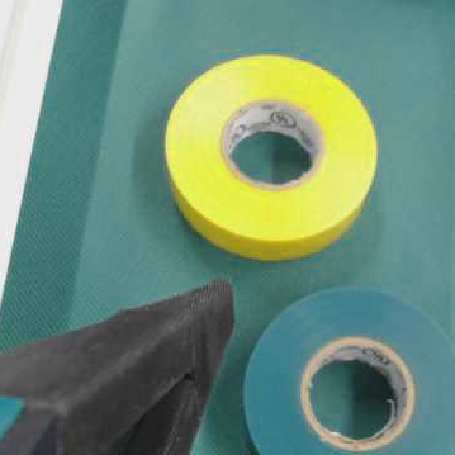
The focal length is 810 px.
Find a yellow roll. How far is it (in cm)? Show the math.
Pixel: (261, 221)
Edge pixels: (169, 172), (375, 142)
Size in the image = √((375 - 169)² + (172 - 142)²) = 208 px
Physical size ≈ 7.3 cm
Depth = focal length · physical size / size in the image = 810 · 7.3 / 208 = 28.4 cm
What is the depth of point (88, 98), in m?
0.30
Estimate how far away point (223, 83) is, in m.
0.29
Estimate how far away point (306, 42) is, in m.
0.32
